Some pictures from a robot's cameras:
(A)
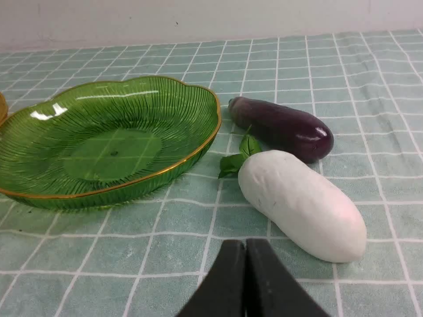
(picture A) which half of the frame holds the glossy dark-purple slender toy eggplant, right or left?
right
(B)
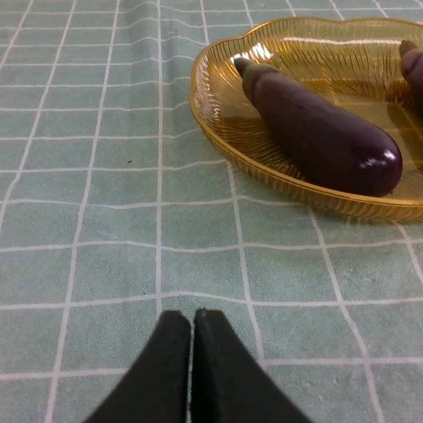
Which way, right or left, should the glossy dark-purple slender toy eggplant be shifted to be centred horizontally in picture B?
left
